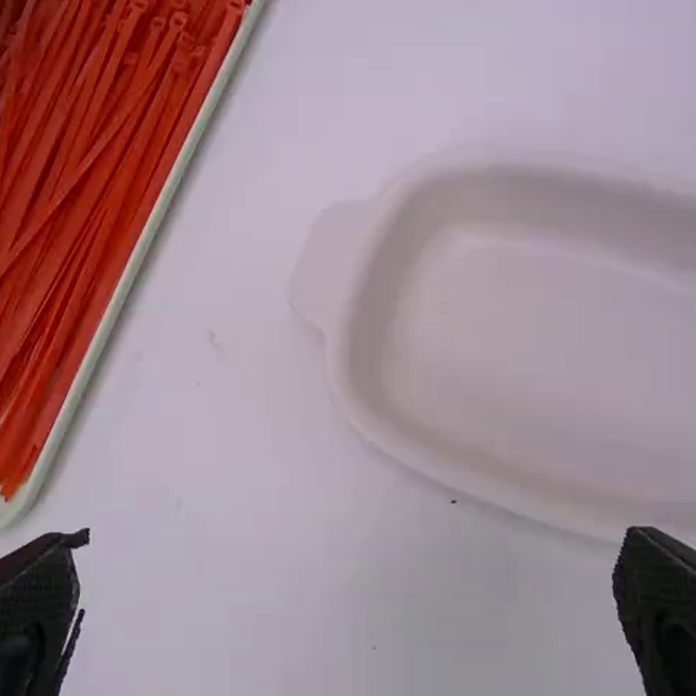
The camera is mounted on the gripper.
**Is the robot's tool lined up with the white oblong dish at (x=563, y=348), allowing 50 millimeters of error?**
no

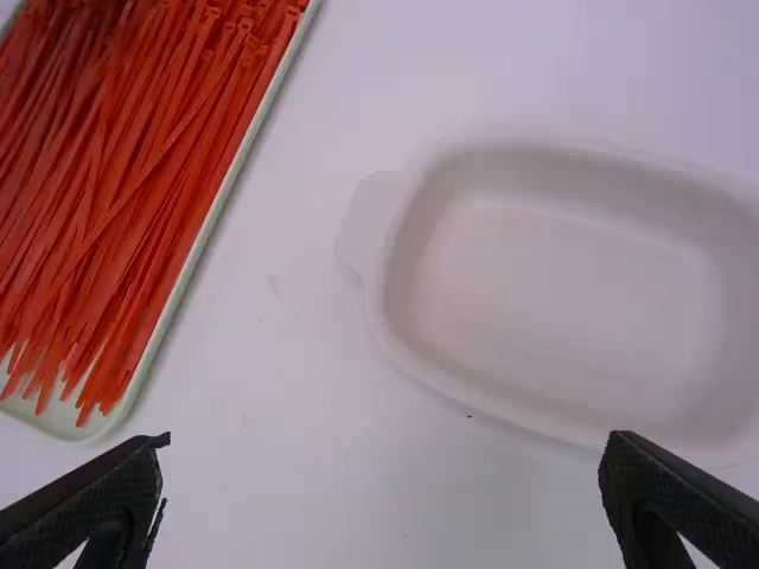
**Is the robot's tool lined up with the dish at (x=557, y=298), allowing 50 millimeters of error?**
no

